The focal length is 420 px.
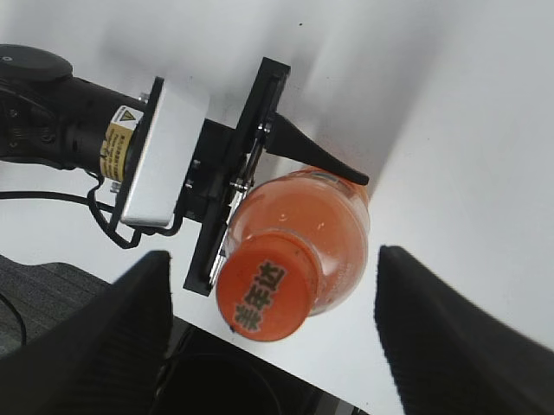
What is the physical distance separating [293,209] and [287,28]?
24.8 cm

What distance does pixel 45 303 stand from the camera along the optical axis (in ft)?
4.29

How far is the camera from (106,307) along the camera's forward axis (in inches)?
3.44

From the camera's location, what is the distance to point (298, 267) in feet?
0.39

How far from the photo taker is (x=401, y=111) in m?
0.34

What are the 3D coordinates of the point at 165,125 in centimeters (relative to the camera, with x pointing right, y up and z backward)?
(-5.0, 3.0, -18.9)

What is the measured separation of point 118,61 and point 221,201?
21.7 cm

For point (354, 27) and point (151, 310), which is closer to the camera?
point (151, 310)

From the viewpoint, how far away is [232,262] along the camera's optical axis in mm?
125

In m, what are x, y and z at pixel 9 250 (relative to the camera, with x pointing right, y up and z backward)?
(-0.274, -0.059, -0.435)

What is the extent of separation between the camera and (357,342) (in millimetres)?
362

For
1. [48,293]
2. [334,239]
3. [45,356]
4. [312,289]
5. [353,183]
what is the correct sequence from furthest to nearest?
1. [48,293]
2. [353,183]
3. [334,239]
4. [312,289]
5. [45,356]

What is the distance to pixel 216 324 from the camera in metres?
0.39

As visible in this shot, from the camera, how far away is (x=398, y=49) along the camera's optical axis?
0.34 meters

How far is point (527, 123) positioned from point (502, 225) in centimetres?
7.9

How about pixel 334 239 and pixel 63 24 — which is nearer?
pixel 334 239

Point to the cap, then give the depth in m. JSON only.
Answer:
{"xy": [267, 296], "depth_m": 0.121}

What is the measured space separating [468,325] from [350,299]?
289 mm
